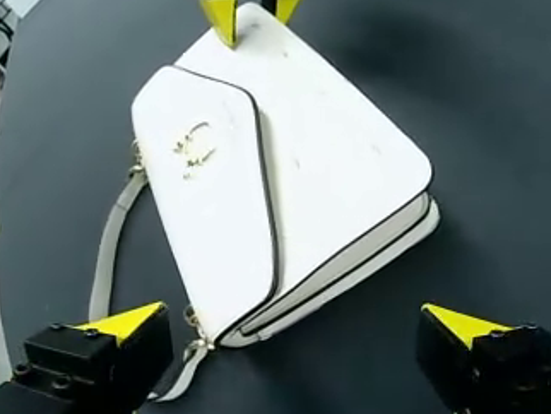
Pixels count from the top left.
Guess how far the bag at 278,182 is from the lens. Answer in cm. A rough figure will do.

18

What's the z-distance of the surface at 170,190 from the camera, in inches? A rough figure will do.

8

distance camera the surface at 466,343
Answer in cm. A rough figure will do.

8

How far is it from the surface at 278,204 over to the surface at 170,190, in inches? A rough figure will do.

3

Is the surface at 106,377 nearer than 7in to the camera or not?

Yep.

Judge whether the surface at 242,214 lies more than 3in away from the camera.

Yep.

